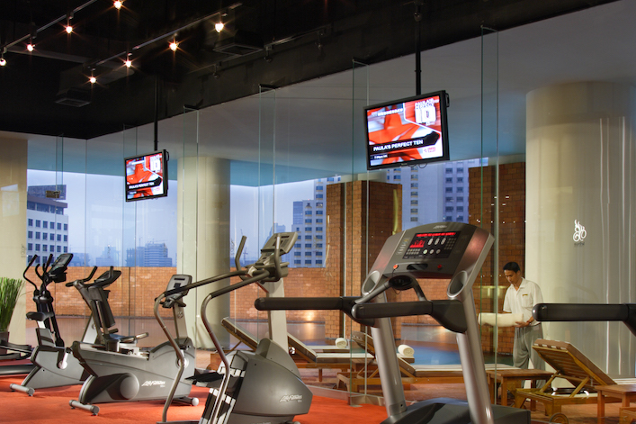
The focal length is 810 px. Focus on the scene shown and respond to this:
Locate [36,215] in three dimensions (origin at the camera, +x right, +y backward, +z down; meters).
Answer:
(-4.37, -12.58, 0.06)

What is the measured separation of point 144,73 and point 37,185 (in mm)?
3636

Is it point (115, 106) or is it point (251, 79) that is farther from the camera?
point (115, 106)

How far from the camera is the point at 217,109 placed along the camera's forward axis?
9.79 meters

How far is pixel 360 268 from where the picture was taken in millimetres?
8084

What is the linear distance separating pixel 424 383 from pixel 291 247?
11.1 feet

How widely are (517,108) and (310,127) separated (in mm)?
2429

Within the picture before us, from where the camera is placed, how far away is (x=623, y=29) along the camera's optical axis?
6.30 metres

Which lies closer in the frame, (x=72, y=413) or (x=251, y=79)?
(x=72, y=413)

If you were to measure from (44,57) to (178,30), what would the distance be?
3.67 meters

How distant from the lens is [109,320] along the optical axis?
763 cm

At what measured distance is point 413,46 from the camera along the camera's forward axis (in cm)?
716

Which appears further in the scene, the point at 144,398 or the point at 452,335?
the point at 452,335

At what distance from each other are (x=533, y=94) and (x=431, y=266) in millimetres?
4225

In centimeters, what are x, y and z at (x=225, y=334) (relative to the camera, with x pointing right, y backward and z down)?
(-133, -1153, 176)

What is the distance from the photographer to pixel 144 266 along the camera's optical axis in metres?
11.6

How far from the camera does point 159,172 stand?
9697 millimetres

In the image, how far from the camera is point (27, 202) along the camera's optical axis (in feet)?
40.1

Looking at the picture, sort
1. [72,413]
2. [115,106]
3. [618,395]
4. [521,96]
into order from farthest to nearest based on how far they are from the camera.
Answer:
1. [115,106]
2. [521,96]
3. [72,413]
4. [618,395]

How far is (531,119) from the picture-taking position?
7.86 meters

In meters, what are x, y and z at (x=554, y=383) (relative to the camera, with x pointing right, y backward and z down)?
(2.05, -6.94, 1.49)

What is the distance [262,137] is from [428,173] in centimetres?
225

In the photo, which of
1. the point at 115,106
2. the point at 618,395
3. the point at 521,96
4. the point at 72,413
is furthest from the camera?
the point at 115,106
